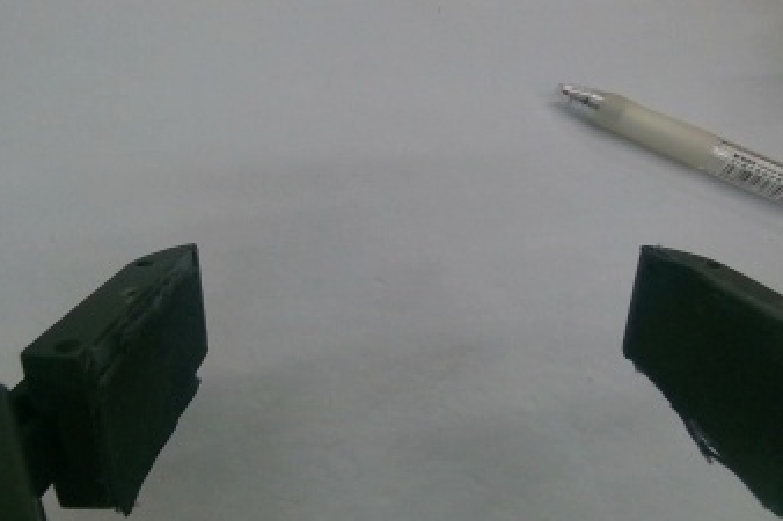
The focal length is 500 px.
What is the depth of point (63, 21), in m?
0.19
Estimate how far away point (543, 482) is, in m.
0.11
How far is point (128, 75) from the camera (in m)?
0.17
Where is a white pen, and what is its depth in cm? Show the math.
Position in the image: (679, 140)
Opposite edges: (702, 171), (716, 136)
Size in pixels = sqrt((716 - 702)^2 + (171 - 136)^2) = 38 px
Actual size ≈ 1.2 cm
Depth = focal length * actual size / size in pixels = 500 * 1.2 / 38 = 15.8 cm
